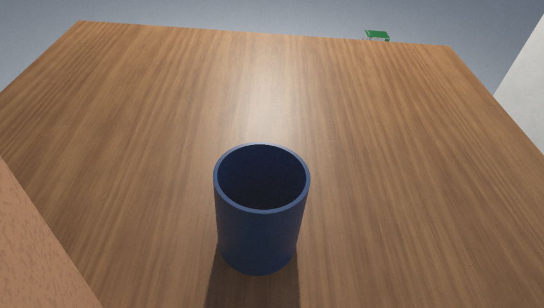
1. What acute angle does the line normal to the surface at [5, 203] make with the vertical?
90 deg
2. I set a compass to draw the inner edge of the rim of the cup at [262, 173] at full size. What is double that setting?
7 centimetres
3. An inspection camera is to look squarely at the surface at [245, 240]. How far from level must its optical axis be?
0 deg
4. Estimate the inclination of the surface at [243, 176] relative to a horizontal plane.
90 deg
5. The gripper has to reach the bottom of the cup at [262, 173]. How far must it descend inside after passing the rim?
8 centimetres
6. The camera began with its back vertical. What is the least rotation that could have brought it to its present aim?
43 deg
